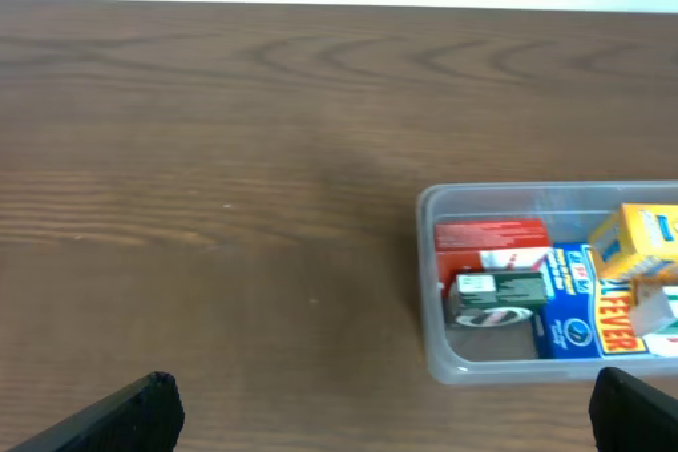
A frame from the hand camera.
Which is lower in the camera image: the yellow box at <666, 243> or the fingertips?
the fingertips
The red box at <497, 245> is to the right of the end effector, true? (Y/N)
Y
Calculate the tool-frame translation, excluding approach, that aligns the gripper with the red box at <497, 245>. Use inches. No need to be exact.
3 to the right, then 3 down
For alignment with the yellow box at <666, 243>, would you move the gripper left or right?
right
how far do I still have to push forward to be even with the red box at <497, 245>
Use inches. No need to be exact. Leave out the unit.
8
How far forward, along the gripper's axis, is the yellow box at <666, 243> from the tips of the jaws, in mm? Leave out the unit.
205
